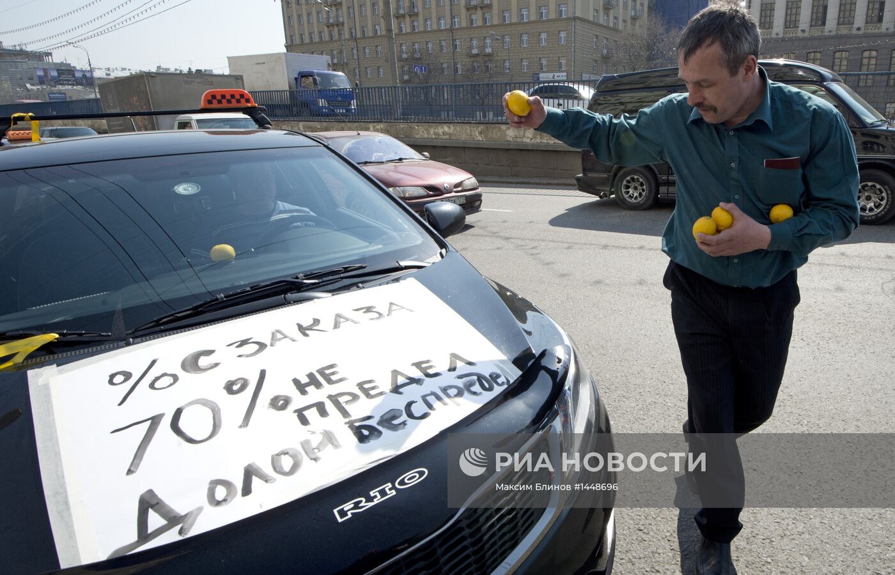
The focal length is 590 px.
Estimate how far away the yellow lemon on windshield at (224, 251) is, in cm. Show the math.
Opposite edges: (209, 252), (235, 252)
Actual size ≈ 10.2 cm
Apparent size = 235 − 209 = 26 px
Depth = focal length × actual size / apparent size = 590 × 10.2 / 26 = 231.5 cm
